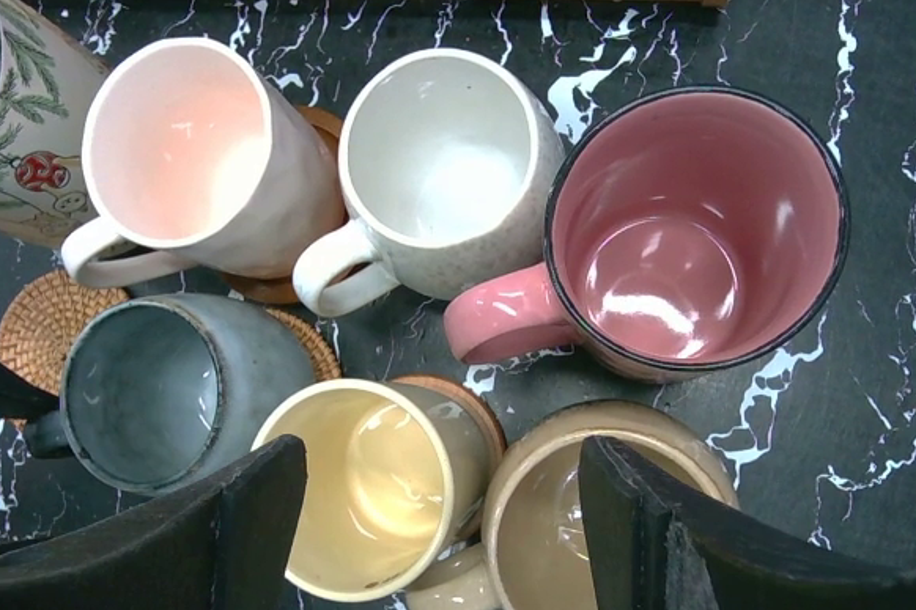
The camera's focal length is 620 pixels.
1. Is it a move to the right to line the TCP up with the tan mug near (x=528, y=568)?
Yes
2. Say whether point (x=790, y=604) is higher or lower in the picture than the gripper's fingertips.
Lower
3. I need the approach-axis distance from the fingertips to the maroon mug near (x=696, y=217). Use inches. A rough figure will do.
6
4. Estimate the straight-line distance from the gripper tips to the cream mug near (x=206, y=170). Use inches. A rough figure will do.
9
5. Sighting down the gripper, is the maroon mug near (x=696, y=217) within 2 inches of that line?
No
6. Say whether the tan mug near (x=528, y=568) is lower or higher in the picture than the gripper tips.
Lower
